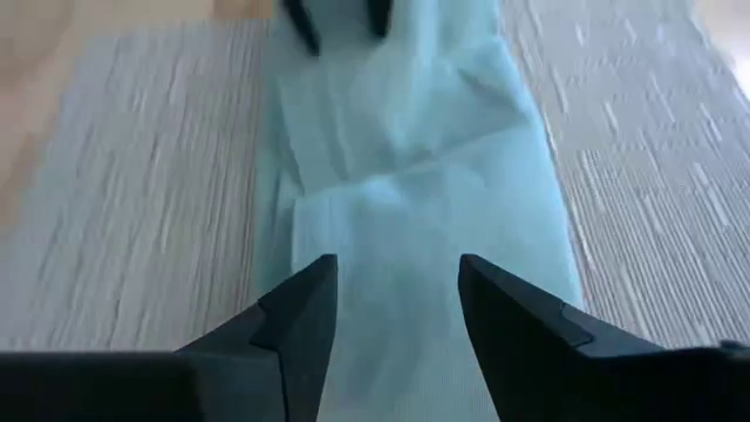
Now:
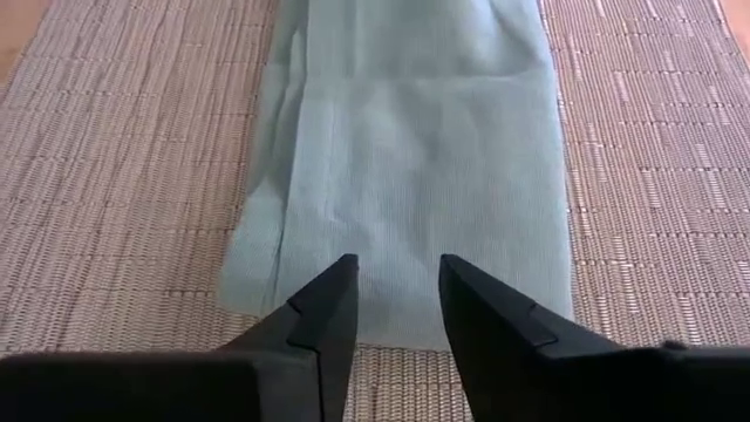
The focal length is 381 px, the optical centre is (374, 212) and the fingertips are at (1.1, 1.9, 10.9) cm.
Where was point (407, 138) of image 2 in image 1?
[408, 210]
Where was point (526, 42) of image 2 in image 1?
[505, 97]
